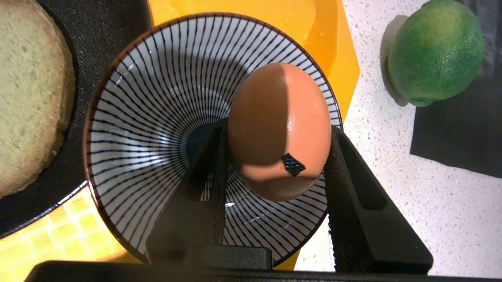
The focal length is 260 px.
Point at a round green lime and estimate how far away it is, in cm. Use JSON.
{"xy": [435, 51], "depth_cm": 18.5}
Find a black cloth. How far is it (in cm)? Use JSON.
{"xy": [455, 132], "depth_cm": 26.4}
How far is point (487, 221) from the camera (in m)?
0.288
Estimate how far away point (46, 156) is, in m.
0.108
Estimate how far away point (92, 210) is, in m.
0.135
